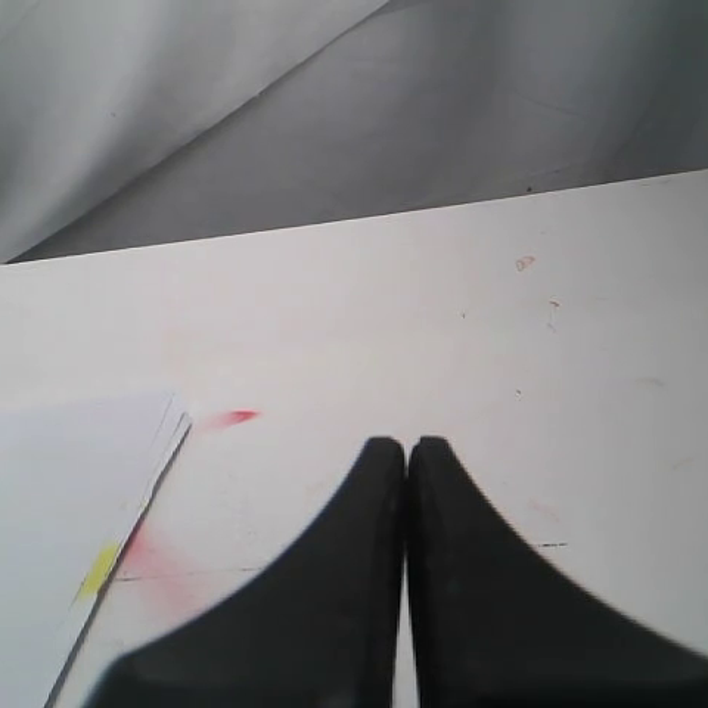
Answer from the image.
forward reach from the jaw tips to the paper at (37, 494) ... 260 mm
